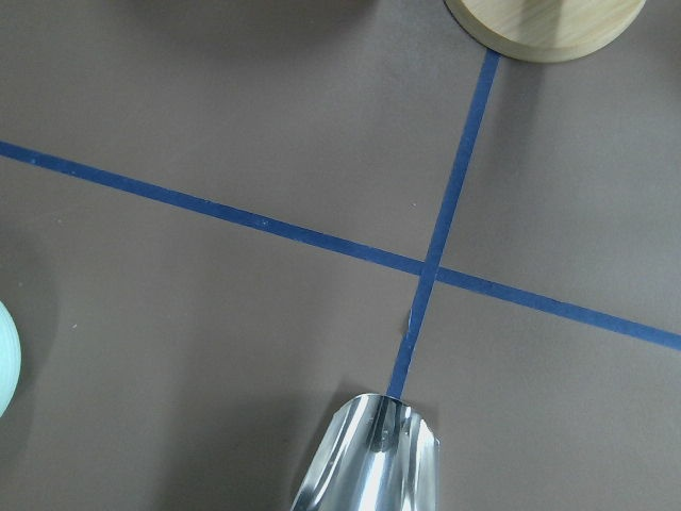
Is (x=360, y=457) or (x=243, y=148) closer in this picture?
(x=360, y=457)

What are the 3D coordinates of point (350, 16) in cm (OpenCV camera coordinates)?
(0.6, -16.6, 34.3)

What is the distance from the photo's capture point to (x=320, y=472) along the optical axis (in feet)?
1.040

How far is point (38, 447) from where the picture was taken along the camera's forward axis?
1.119 feet

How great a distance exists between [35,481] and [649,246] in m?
0.453

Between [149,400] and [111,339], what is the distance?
50mm

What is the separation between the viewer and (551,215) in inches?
13.25

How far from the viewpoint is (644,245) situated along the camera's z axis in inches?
13.17

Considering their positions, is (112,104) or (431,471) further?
(112,104)

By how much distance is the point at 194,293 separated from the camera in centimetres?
34.1

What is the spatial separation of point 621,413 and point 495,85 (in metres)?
0.239

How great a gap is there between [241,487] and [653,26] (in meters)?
0.426

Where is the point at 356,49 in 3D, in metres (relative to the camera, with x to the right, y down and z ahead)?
(0.011, -0.142, 0.343)

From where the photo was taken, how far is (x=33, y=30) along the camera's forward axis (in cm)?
34.9

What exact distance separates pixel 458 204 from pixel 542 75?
10.7cm

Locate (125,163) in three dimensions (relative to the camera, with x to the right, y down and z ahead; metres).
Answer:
(-0.152, -0.063, 0.345)

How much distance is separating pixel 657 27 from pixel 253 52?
11.03 inches

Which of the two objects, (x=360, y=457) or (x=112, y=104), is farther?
(x=112, y=104)

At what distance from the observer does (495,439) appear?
1.094 feet

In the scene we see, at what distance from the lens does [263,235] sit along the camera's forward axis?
1.119 feet

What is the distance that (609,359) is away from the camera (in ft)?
1.093
